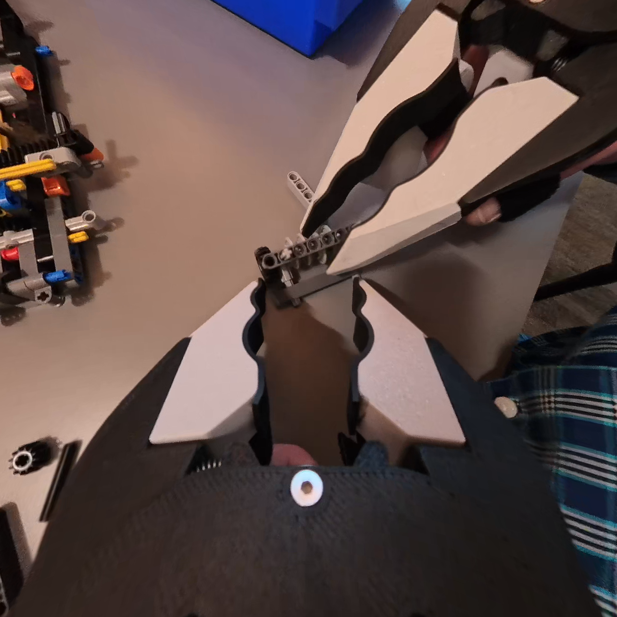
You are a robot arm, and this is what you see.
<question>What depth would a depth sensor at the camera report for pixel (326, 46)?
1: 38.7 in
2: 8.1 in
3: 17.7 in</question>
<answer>2</answer>
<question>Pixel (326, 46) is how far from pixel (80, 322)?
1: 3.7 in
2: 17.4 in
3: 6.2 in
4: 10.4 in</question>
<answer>4</answer>
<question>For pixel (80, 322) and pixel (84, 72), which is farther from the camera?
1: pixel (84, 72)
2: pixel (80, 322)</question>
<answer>1</answer>
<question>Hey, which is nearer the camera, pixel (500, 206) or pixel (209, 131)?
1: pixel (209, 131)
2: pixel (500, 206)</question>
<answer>2</answer>
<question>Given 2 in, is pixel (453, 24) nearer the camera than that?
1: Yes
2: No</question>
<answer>2</answer>
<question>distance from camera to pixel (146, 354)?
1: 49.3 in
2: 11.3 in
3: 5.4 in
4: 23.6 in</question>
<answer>3</answer>
